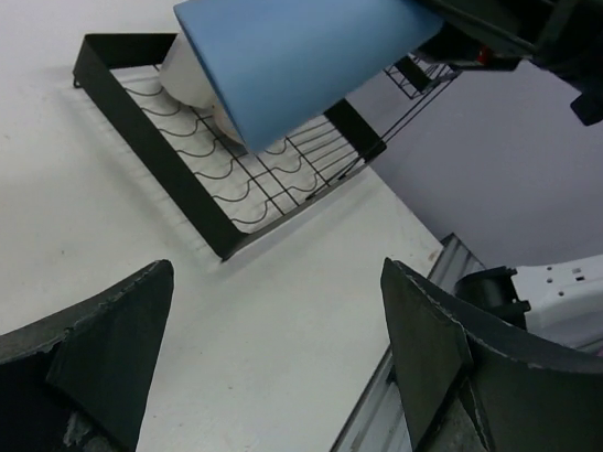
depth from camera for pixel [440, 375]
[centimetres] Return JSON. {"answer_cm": 8.3}
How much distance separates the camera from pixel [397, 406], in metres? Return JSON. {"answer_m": 0.505}
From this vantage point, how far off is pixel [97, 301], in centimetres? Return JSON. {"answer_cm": 10.7}
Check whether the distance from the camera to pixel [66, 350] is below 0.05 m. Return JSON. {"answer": false}
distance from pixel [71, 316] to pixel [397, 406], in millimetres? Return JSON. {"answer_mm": 479}
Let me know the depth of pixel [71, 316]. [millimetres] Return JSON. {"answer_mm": 97}
